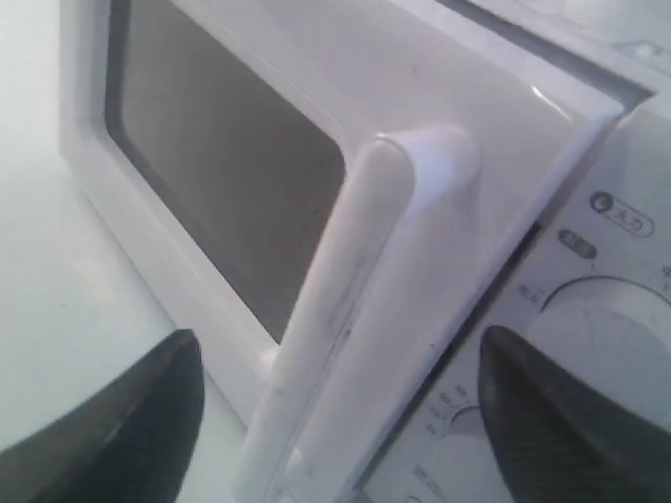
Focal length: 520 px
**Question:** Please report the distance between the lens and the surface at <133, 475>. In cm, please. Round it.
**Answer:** about 8 cm

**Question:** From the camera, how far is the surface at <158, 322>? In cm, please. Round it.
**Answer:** about 34 cm

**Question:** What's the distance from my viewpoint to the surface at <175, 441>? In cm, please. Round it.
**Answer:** about 10 cm

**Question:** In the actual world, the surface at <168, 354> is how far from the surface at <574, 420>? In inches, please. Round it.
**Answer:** about 3 in

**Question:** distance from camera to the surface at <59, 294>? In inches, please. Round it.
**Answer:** about 13 in

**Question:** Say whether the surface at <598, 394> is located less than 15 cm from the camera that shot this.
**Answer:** yes

